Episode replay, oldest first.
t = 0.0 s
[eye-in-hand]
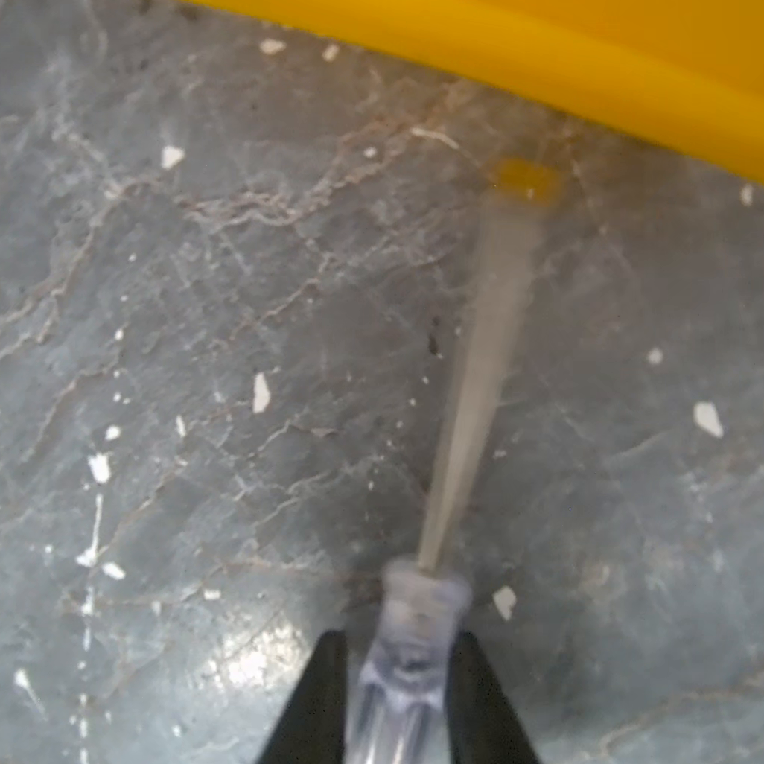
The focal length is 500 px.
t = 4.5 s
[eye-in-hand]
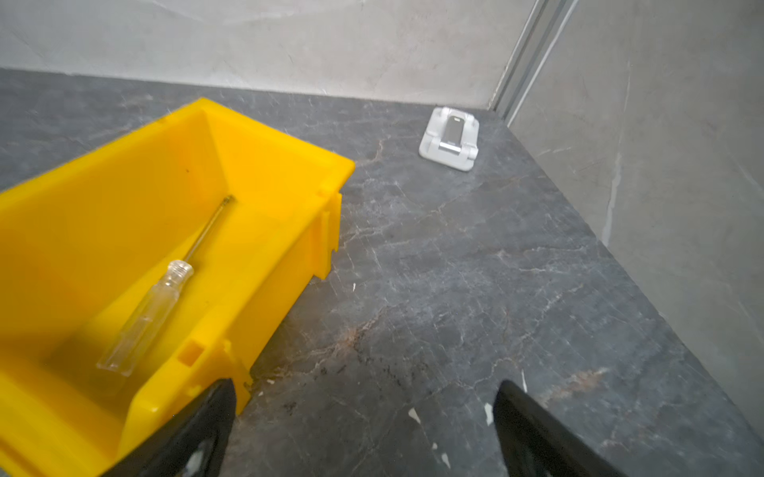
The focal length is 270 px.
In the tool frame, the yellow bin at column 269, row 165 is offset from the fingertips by 8 cm to the left, 5 cm up and 13 cm forward.
